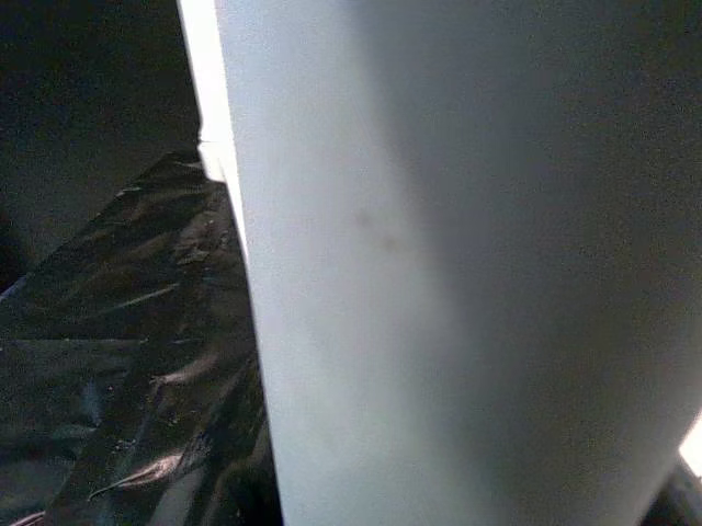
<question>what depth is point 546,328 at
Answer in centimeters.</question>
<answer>Close to 6.9 cm.</answer>
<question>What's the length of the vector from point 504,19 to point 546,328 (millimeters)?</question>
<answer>Around 44 mm, point to point.</answer>
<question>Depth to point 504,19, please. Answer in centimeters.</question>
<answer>I'd estimate 5.1 cm.</answer>
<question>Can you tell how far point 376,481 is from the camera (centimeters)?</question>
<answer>I'd say 8.8 cm.</answer>
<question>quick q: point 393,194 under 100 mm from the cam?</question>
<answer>Yes.</answer>
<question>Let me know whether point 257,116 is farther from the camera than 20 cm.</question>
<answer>No.</answer>
